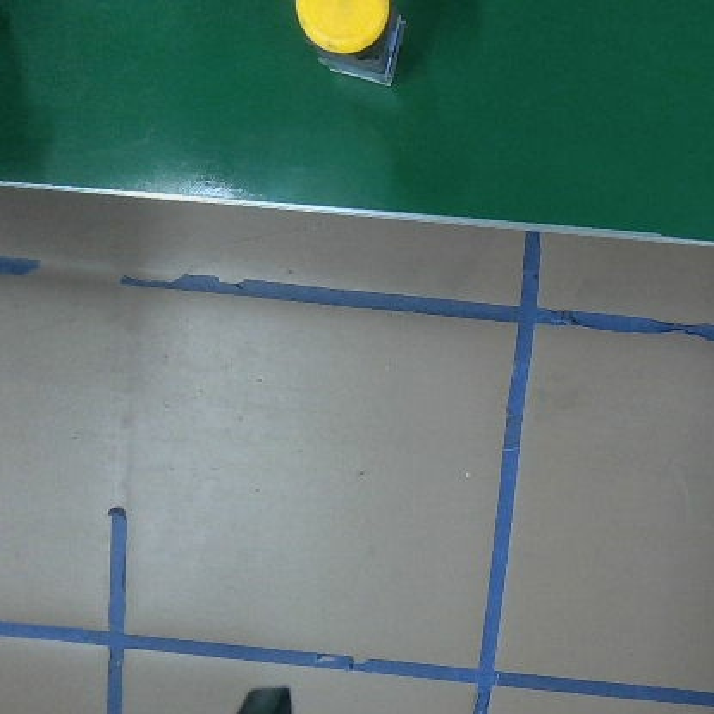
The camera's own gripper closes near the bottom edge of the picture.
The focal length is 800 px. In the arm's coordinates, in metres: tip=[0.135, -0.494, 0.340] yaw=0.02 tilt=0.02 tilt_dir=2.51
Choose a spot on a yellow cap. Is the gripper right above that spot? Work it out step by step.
Yellow cap: pixel (343, 26)
Where the gripper would land: (501, 451)
Error right in the picture ~ -0.068 m
Error up in the picture ~ 0.210 m
Picture right, in the arm's axes = (cos(yaw), sin(yaw)) = (cos(0.02), sin(0.02)) = (1.000, 0.020)
Picture up, in the arm's axes = (-sin(yaw), cos(yaw)) = (-0.020, 1.000)
Move = error right * picture right + error up * picture up = -0.068 * (1.000, 0.020) + 0.210 * (-0.020, 1.000) = (-0.072, 0.209) m
Goal = tip + move = (0.135, -0.494) + (-0.072, 0.209) = (0.063, -0.285) m
Distance to move = sqrt((-0.072)**2 + 0.209**2) = 0.221 m
Lined up (within 0.02 m)? 0.221 >= 0.02, so no
